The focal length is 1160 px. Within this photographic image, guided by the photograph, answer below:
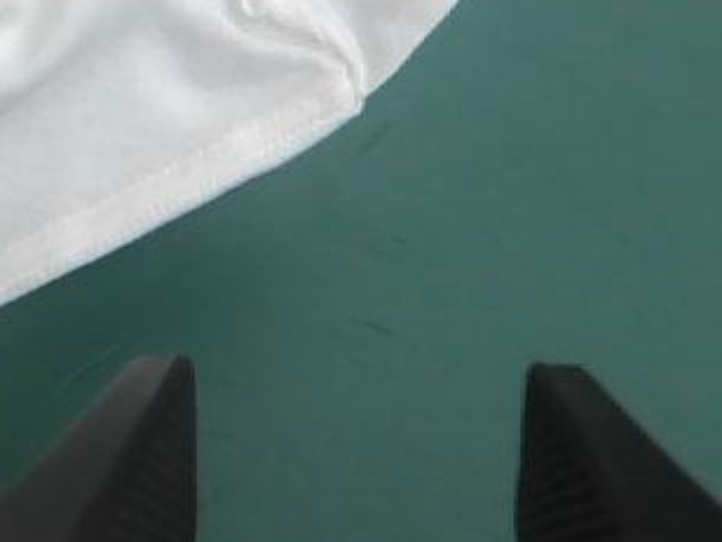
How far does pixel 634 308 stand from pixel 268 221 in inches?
3.82

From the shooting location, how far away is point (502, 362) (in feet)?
0.957

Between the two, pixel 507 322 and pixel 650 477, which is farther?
pixel 507 322

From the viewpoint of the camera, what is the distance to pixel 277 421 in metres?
0.279

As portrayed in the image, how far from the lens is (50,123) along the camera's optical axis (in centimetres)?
25.3

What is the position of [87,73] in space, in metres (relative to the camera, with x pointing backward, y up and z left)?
(-0.250, 0.043, 0.060)

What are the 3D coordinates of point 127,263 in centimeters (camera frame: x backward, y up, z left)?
(-26.7, 0.2, 5.4)

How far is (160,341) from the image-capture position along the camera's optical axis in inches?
10.66

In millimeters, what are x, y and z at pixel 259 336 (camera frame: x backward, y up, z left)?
(-276, -15, 24)

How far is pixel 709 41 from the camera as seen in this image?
0.298 meters

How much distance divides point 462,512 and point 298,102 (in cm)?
10.8

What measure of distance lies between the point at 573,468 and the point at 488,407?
7.57 inches

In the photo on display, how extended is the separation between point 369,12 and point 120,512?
19.7 cm

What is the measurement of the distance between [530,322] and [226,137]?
9.0cm

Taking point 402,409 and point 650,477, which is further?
point 402,409

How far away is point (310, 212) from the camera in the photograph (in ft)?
0.907

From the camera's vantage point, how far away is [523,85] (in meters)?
0.287

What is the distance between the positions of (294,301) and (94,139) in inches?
2.38

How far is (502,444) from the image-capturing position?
0.963 ft

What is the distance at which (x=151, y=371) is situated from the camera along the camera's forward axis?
4.53 inches

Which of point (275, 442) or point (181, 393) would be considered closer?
point (181, 393)
